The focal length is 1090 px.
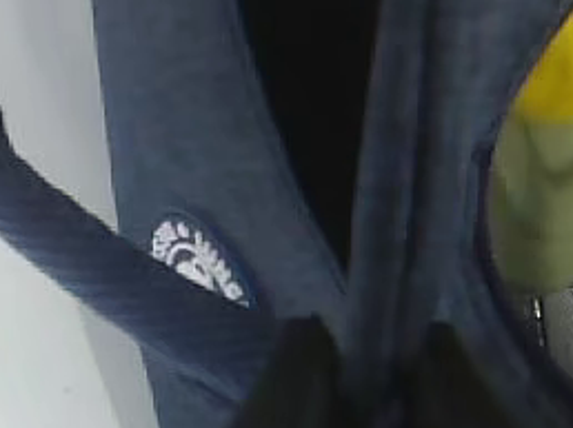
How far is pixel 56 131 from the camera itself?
0.245 meters

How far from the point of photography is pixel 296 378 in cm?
10.3

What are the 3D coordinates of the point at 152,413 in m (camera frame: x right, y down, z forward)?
(-0.030, 0.044, 0.252)

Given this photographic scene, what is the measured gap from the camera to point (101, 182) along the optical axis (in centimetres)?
24.9

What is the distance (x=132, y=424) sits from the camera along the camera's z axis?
0.251 metres

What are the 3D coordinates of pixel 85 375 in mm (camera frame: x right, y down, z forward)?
(-44, 35, 247)

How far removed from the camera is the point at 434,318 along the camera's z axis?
110mm

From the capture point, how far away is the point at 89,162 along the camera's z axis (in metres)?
0.248

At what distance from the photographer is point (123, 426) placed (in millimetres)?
251

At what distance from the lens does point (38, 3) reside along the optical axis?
0.244 metres

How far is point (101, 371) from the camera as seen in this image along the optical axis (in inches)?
9.78
